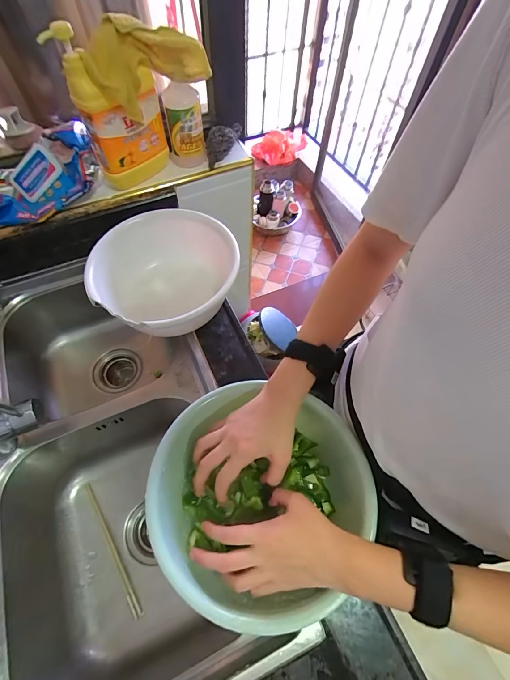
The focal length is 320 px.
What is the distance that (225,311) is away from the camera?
574 millimetres

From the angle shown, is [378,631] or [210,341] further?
[210,341]

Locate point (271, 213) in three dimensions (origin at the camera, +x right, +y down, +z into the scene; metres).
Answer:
(0.092, -0.736, 1.864)

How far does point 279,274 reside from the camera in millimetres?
1766

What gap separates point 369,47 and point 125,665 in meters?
2.82

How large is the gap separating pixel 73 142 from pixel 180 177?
0.694 ft

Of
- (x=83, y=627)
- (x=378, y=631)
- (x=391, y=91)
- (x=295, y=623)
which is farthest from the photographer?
(x=391, y=91)

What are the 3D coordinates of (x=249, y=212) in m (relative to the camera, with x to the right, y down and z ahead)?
(-0.017, -0.357, 0.893)

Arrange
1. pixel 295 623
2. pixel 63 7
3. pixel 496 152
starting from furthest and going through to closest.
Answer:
1. pixel 63 7
2. pixel 295 623
3. pixel 496 152

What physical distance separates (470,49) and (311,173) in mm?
2200

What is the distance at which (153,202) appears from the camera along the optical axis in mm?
689

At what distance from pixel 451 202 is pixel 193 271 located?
48.4 cm

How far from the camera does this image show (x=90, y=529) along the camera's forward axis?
0.56 m

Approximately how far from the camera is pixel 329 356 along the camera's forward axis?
0.41m

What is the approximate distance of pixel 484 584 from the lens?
0.846 feet

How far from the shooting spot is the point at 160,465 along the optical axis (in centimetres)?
36.4

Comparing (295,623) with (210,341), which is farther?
(210,341)

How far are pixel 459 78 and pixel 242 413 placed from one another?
34.0cm

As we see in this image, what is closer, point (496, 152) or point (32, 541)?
point (496, 152)

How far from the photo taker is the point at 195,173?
717 millimetres

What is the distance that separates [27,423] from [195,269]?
38.4 centimetres

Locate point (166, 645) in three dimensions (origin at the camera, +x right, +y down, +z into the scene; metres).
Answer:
(-0.138, 0.471, 0.469)

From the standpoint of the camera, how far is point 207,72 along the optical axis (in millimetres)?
586
